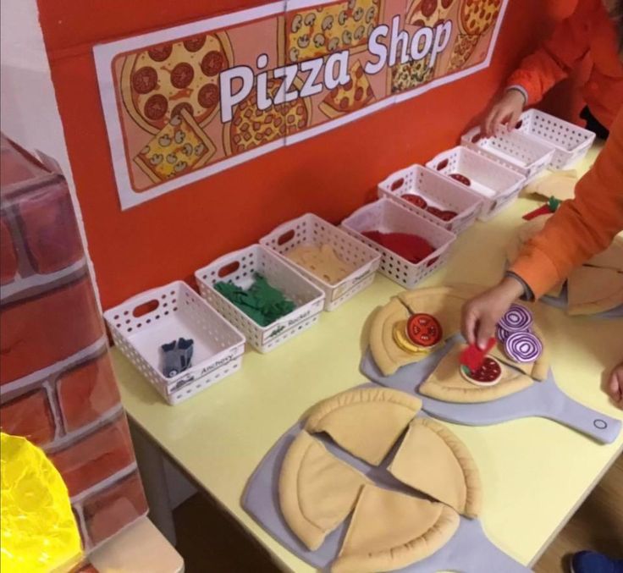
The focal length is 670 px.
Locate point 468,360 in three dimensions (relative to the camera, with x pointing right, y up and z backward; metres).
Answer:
(0.19, -0.09, -0.80)

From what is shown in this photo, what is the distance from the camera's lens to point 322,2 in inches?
32.2

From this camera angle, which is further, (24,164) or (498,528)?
(498,528)

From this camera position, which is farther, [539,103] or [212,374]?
[539,103]

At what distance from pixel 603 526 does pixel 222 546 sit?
72 cm

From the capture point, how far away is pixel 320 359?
841 mm

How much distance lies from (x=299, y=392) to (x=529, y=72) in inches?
30.9

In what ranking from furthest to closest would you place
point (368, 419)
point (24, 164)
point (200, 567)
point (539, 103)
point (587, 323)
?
point (539, 103)
point (200, 567)
point (587, 323)
point (368, 419)
point (24, 164)

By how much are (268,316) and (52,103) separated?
0.39 meters

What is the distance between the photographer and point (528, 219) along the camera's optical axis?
1.10 meters

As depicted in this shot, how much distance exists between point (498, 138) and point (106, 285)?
31.8 inches

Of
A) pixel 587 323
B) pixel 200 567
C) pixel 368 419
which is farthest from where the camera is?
pixel 200 567

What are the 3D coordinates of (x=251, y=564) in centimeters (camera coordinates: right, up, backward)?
(-11, -49, -118)

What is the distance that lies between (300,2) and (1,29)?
37 centimetres

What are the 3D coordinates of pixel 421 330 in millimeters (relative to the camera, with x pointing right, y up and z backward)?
(139, -56, -843)

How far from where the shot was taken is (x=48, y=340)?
0.42 meters

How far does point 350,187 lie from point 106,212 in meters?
0.44

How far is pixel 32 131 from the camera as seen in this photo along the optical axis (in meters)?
0.62

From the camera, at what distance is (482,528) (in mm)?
662

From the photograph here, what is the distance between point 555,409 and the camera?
78 cm

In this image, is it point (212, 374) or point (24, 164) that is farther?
point (212, 374)

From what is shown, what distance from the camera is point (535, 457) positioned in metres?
0.73

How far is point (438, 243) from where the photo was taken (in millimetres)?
1017
